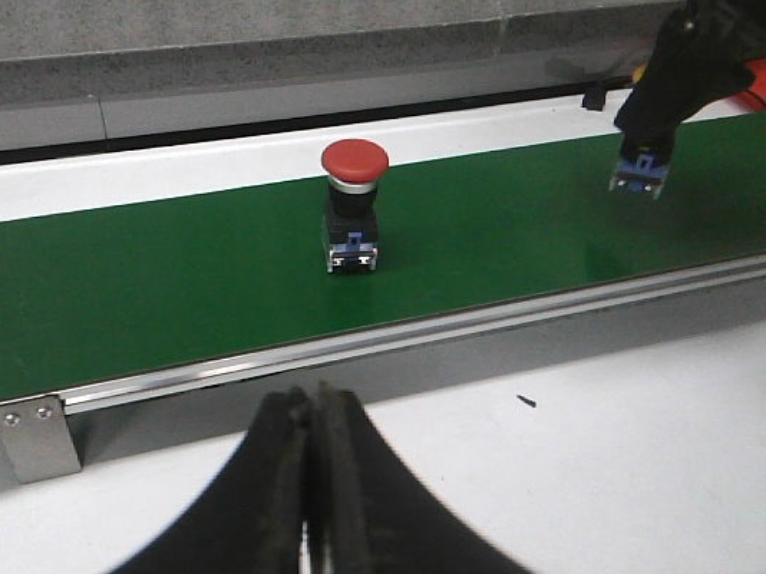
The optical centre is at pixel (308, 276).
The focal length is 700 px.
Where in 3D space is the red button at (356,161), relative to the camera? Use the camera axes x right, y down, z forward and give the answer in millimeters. (26, -62, 380)
